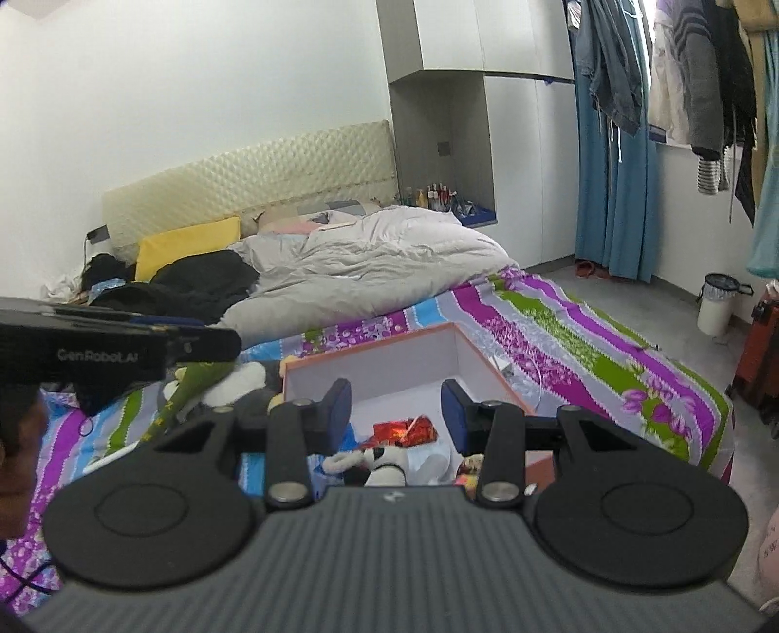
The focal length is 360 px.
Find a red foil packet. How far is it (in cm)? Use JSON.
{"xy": [403, 430], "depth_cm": 55.2}
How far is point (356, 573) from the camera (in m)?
0.04
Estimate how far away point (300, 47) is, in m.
1.73
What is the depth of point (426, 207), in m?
2.12
